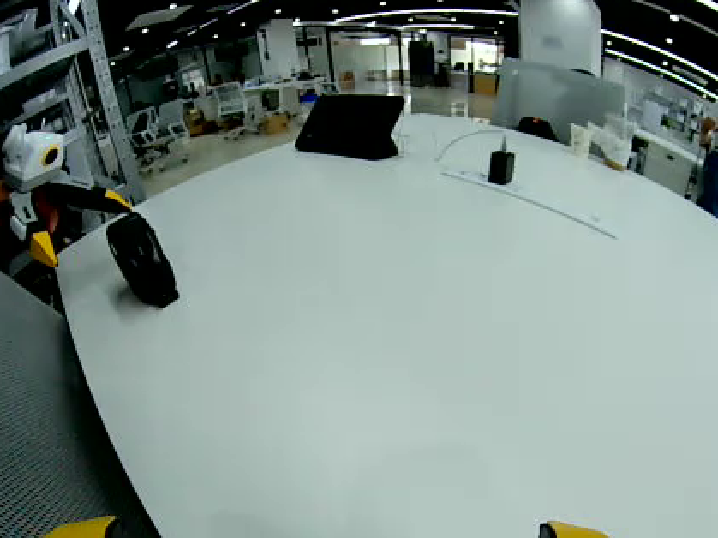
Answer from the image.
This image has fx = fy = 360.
[INFO] measured depth of pixel (35, 312) (metres): 0.3
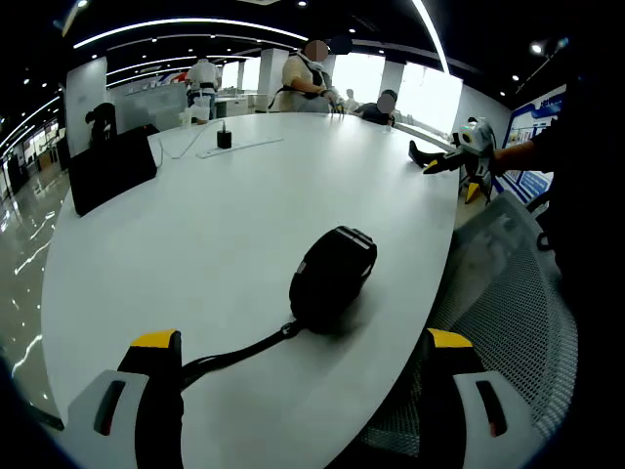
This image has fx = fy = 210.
[INFO] measured depth of the table at (303, 161) (metres): 0.5
